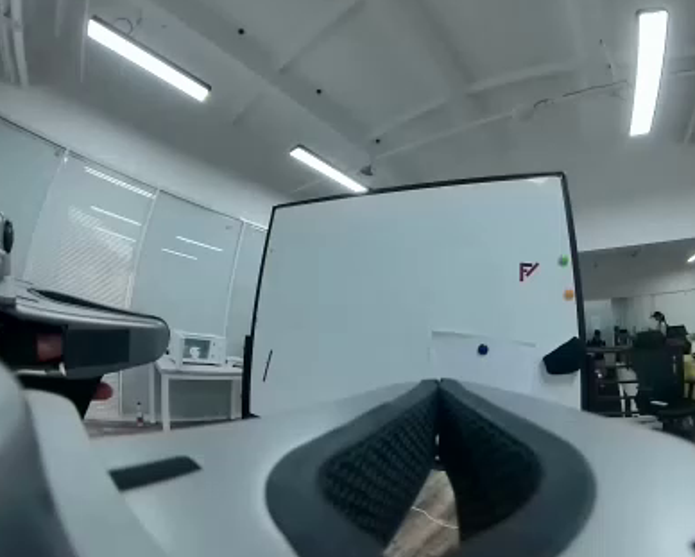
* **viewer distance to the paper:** 0.70 metres
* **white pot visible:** NO
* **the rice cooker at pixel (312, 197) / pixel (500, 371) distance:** not in view
